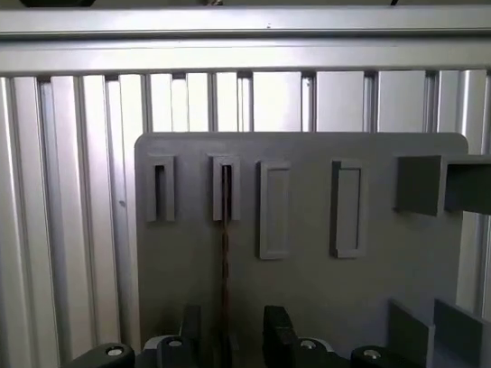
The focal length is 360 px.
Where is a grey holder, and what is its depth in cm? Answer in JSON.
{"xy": [434, 183], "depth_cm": 18.6}
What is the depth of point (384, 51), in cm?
21.7
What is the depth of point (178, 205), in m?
0.21
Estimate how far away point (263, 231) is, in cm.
21.1
